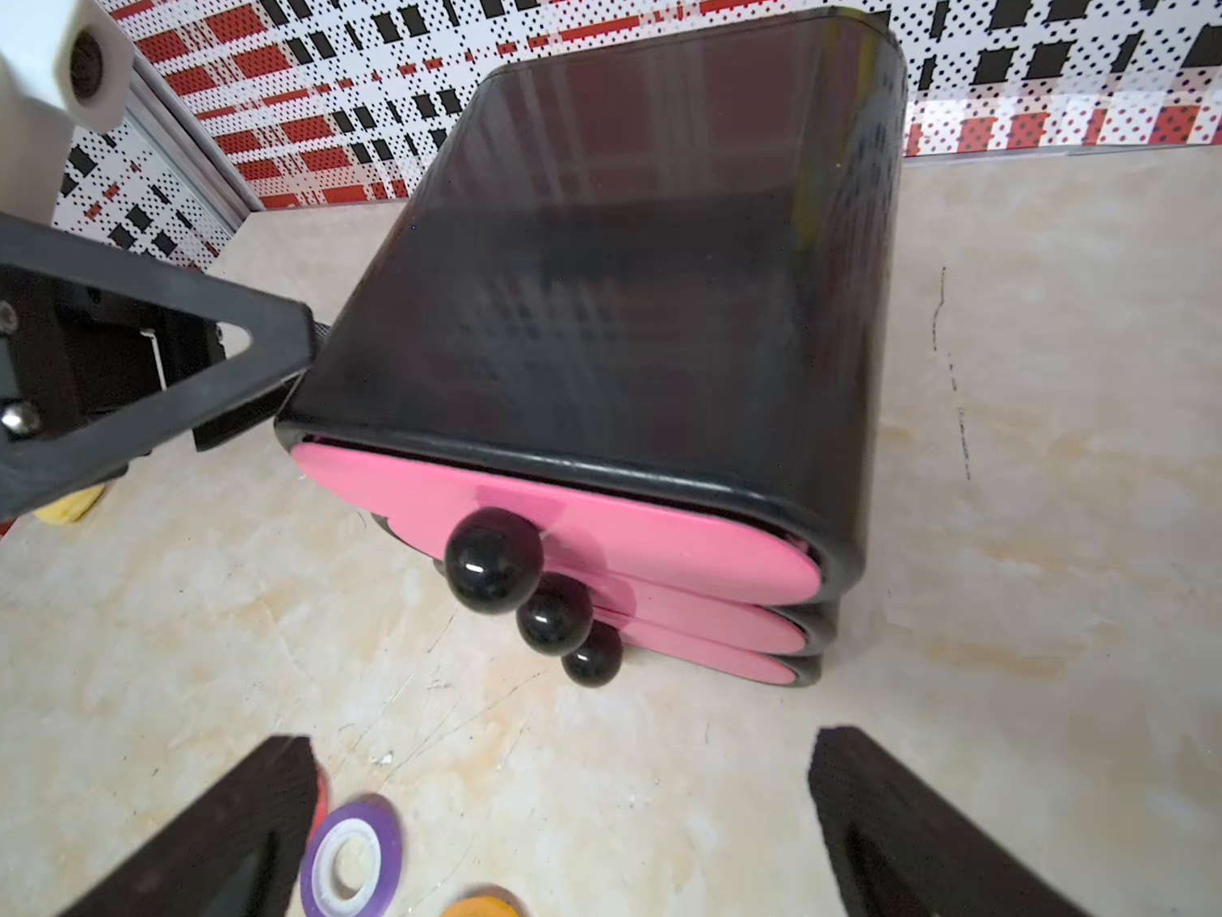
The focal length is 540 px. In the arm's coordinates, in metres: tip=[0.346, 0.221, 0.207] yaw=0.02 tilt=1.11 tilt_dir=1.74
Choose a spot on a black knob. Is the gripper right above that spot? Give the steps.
Black knob: pixel (494, 556)
Spot straight below the gripper: (685, 844)
Offset right in the image: about -0.026 m
Offset up in the image: about 0.056 m
Image right, in the arm's axes = (cos(yaw), sin(yaw)) = (cos(0.02), sin(0.02)) = (1.000, 0.020)
Image up, in the arm's axes = (-sin(yaw), cos(yaw)) = (-0.020, 1.000)
Move = offset right * image right + offset up * image up = -0.026 * (1.000, 0.020) + 0.056 * (-0.020, 1.000) = (-0.027, 0.055) m
New position = tip + move = (0.346, 0.221) + (-0.027, 0.055) = (0.319, 0.276) m
Length of the move = sqrt((-0.027)^2 + 0.055^2) = 0.061 m
Lined up (within 0.02 m)? 0.061 >= 0.02, so no
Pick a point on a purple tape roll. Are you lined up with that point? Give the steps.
Purple tape roll: pixel (365, 822)
Spot straight below the gripper: (685, 844)
Offset right in the image: about -0.166 m
Offset up in the image: about 0.009 m
Image right, in the arm's axes = (cos(yaw), sin(yaw)) = (cos(0.02), sin(0.02)) = (1.000, 0.020)
Image up, in the arm's axes = (-sin(yaw), cos(yaw)) = (-0.020, 1.000)
Move = offset right * image right + offset up * image up = -0.166 * (1.000, 0.020) + 0.009 * (-0.020, 1.000) = (-0.166, 0.006) m
New position = tip + move = (0.346, 0.221) + (-0.166, 0.006) = (0.180, 0.227) m
Length of the move = sqrt((-0.166)^2 + 0.006^2) = 0.166 m
Lined up (within 0.02 m)? 0.166 >= 0.02, so no
